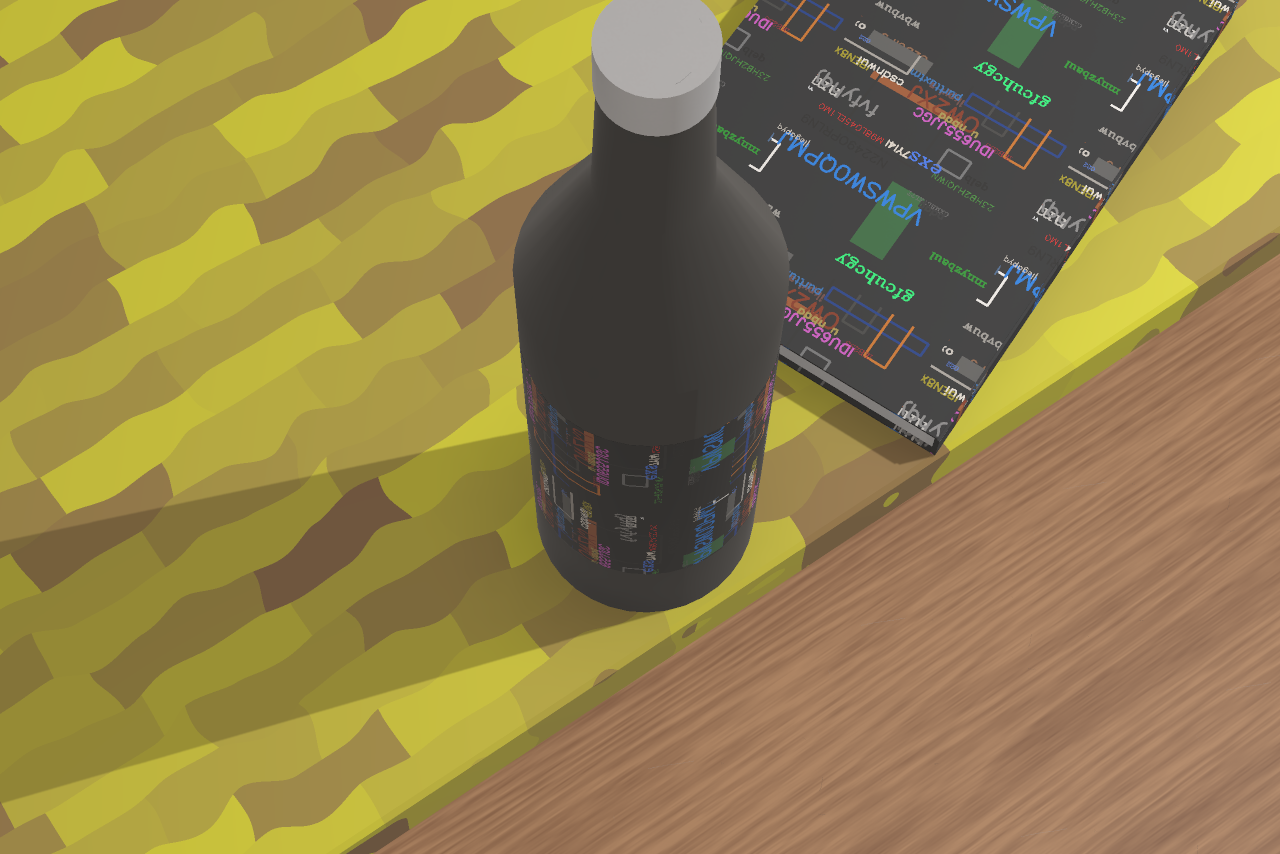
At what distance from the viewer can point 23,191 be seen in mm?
851

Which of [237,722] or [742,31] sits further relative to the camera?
[742,31]

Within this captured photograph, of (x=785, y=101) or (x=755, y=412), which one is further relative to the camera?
(x=785, y=101)

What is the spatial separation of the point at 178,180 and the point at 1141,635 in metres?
1.045

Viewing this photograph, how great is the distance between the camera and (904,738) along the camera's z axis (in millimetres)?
1680

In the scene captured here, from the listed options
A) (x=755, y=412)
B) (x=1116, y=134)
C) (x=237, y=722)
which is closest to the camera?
(x=755, y=412)

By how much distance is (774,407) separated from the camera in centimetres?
82.0

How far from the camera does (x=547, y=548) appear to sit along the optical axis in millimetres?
791

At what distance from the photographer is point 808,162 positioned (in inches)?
33.16

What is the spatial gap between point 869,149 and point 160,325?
265 millimetres

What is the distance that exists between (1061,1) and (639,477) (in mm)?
307

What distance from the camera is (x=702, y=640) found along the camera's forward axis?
170.8cm

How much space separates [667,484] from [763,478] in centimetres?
13.4

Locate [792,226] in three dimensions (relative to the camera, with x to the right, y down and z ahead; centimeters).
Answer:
(5.5, -7.2, 83.2)

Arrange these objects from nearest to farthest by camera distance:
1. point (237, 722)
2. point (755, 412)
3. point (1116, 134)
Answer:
point (755, 412) < point (237, 722) < point (1116, 134)

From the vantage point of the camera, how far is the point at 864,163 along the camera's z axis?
0.842 m

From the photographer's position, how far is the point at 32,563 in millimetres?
795

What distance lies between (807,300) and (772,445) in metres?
0.053

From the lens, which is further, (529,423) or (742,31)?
(742,31)

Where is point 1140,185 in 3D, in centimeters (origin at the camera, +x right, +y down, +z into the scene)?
(18.5, -8.9, 85.6)

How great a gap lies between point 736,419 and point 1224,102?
0.311m

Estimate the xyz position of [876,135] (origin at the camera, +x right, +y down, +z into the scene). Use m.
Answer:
(0.087, -0.107, 0.847)

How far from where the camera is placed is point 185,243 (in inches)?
33.21
